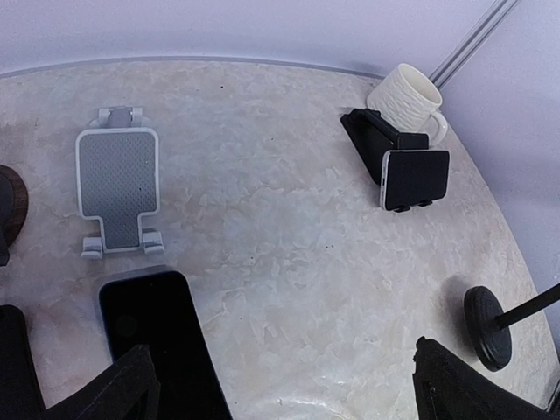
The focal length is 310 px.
<question>Is the stand at pixel x=488, y=324 less than 10 in from where the fingers end?
[1] Yes
[2] No</question>
<answer>[2] No</answer>
<question>I'd like the distance from the camera to the white mug.
[1] 15.8 in
[2] 31.5 in</question>
<answer>[1] 15.8 in</answer>
<question>Which direction and how far sideways to align the fingertips with the dark phone at pixel x=149, y=310?
[1] right by 3.9 in
[2] left by 3.9 in</question>
<answer>[2] left by 3.9 in</answer>
<question>gripper-frame offset to the grey holder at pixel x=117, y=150?
[1] right by 4.8 in; down by 1.4 in; forward by 5.6 in
[2] right by 4.8 in; up by 1.4 in; forward by 5.6 in
[3] left by 4.8 in; down by 1.4 in; forward by 5.6 in
[4] left by 4.8 in; up by 1.4 in; forward by 5.6 in</question>
<answer>[4] left by 4.8 in; up by 1.4 in; forward by 5.6 in</answer>
<question>Wrist camera view: which way, up or down, to aim the gripper at the white mug?
[1] up
[2] down</question>
<answer>[1] up</answer>
<question>What depth would a depth sensor at the camera report for the dark phone at pixel x=149, y=310?
[1] 4.1 in
[2] 8.2 in
[3] 2.1 in</question>
<answer>[2] 8.2 in</answer>
<question>I'm aiming for the white mug: left or right from here?
[1] right
[2] left</question>
<answer>[1] right</answer>
